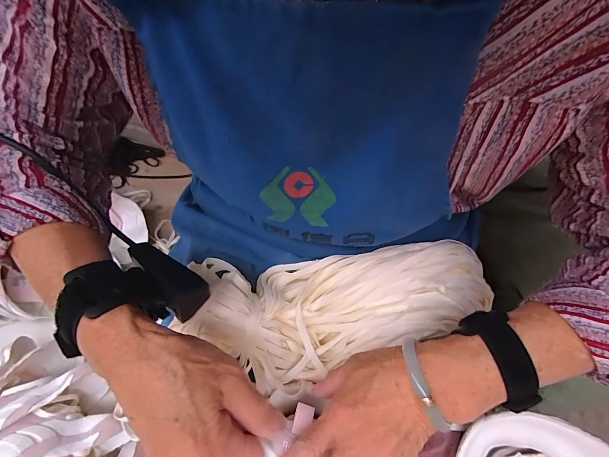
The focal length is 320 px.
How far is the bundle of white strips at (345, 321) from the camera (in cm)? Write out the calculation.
Edges: (169, 327), (492, 303)
True size ≈ 33.2 cm
Size in pixels = √((492 − 169)² + (327 − 303)²) = 324 px
Depth = focal length × true size / size in pixels = 320 × 33.2 / 324 = 32.8 cm
